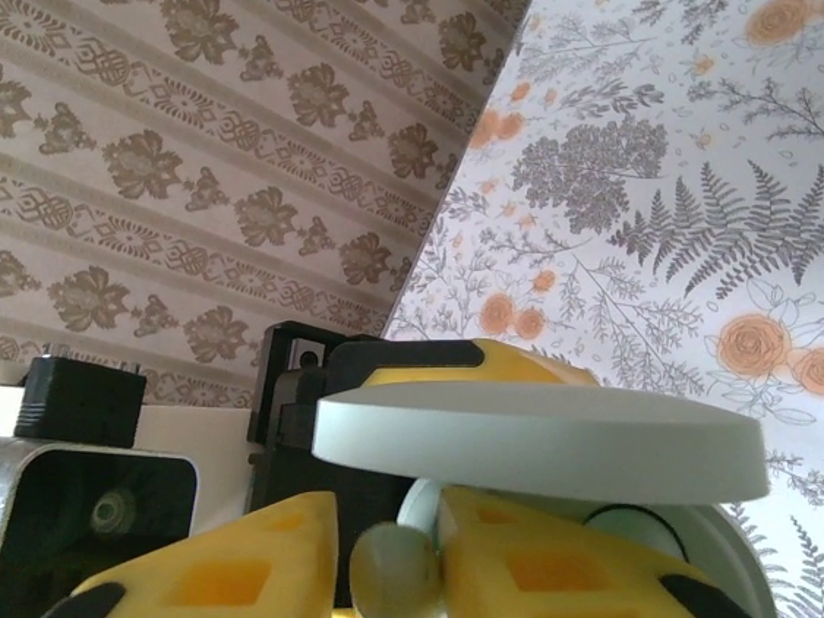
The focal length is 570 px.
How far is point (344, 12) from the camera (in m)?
0.601
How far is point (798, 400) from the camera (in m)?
0.328
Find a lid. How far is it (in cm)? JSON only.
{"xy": [540, 445], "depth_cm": 5.8}
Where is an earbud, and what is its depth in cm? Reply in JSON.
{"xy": [397, 580], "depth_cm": 8.4}
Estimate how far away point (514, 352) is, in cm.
11.3
